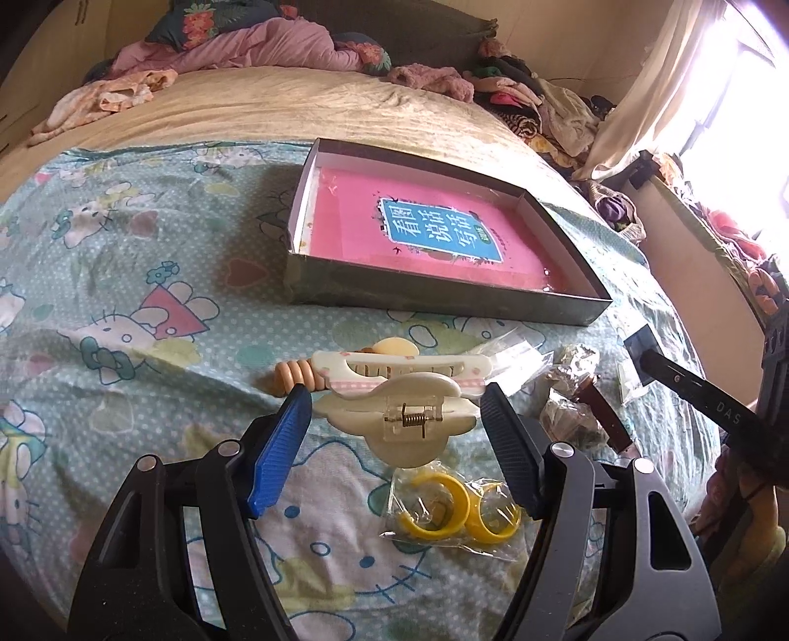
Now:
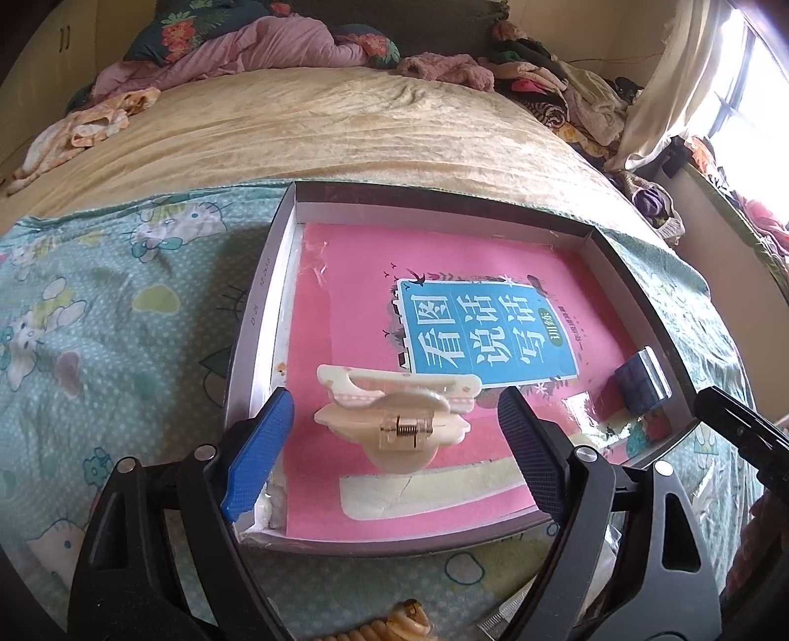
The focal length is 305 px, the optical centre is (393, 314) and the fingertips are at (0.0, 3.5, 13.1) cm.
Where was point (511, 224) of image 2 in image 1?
[460, 180]
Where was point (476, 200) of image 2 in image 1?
[435, 161]
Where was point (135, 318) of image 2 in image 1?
[208, 195]
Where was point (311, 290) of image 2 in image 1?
[327, 195]
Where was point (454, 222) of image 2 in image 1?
[421, 175]
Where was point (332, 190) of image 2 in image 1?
[342, 147]
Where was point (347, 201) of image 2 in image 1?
[351, 155]
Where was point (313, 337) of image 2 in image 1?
[329, 213]
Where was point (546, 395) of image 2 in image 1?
[476, 263]
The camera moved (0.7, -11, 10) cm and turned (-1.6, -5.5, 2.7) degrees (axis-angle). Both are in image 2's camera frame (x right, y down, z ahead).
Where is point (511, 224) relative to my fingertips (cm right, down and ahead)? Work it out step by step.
In image 1: (460, 180)
Lens distortion: too large to triangulate
Depth by eye ≈ 25.5 cm
Right of the camera ≈ 10.7 cm
Down from the camera ≈ -8.3 cm
Offset = (right, down, depth) − fingertips = (10.7, -8.3, 25.5) − (0.0, 3.5, 13.1) = (10.7, -11.8, 12.4) cm
Would closing now pinch that exact spot? no
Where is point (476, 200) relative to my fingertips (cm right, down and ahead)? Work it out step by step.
In image 1: (435, 161)
Lens distortion: too large to triangulate
Depth by eye ≈ 23.9 cm
Right of the camera ≈ 7.0 cm
Down from the camera ≈ -9.7 cm
Offset = (right, down, depth) − fingertips = (7.0, -9.7, 23.9) − (0.0, 3.5, 13.1) = (7.0, -13.2, 10.8) cm
Would closing now pinch that exact spot? no
